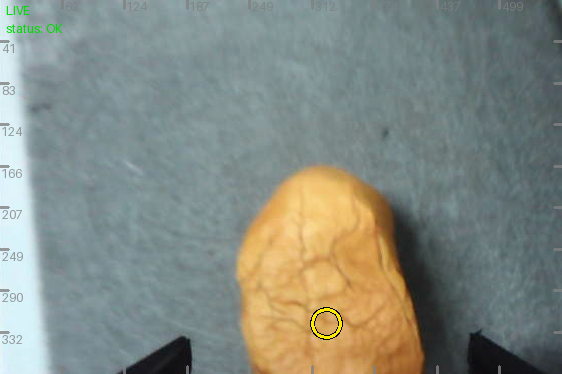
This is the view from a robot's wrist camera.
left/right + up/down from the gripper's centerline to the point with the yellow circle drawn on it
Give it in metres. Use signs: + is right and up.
[-0.002, +0.009]
